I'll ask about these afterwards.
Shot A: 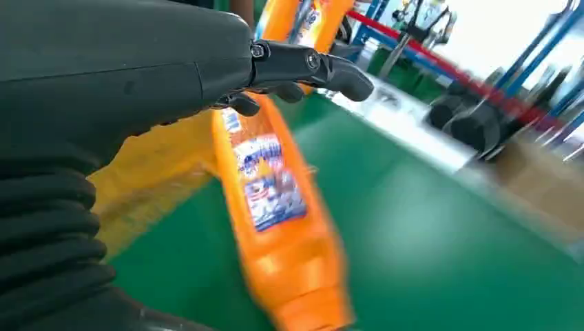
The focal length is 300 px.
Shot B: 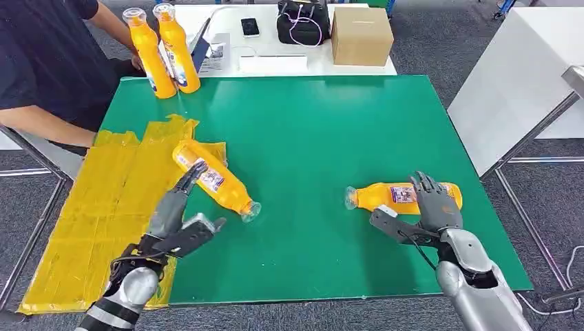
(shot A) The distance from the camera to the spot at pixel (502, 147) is 79.2 cm.
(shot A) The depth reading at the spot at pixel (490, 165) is 79.4 cm.
